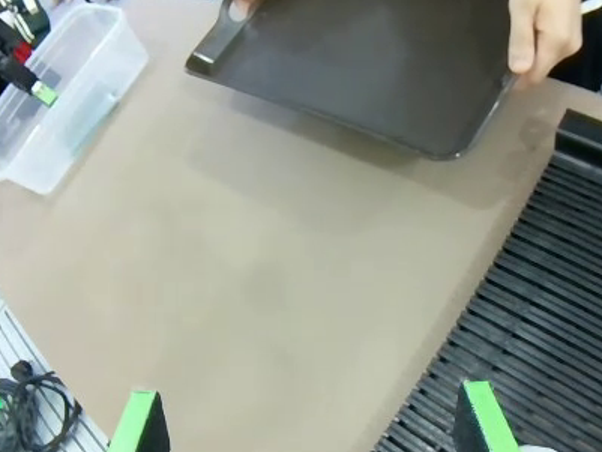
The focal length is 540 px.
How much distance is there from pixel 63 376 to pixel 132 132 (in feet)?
1.217

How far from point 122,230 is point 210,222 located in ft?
0.492

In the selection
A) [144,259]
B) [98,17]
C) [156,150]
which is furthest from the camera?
[98,17]

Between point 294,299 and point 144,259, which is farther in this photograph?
point 144,259

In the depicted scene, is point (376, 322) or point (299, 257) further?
point (299, 257)

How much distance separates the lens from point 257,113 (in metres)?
0.690

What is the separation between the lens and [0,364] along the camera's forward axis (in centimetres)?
91.9

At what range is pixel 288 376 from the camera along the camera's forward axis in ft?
1.680

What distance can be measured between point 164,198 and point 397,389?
39.6 cm

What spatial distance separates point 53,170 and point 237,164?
34.4 cm

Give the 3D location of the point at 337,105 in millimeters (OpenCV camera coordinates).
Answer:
(36, -121, 539)

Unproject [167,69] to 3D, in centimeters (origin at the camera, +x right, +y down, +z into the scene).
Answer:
(-21.3, -25.0, 82.7)

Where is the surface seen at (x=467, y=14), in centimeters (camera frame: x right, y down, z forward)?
(17.1, -21.9, 51.3)

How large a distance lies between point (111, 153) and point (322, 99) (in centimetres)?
39.3

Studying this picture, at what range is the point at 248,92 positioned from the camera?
0.615m

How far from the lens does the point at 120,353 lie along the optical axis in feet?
2.021

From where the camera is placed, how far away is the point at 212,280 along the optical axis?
602 millimetres

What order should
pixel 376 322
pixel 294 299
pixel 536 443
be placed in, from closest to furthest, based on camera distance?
pixel 536 443, pixel 376 322, pixel 294 299

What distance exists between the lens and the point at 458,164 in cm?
53.4

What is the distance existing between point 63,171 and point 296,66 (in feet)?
1.465

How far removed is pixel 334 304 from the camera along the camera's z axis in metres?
0.525

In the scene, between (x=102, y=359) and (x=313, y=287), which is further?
(x=102, y=359)

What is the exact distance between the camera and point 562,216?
0.438 meters
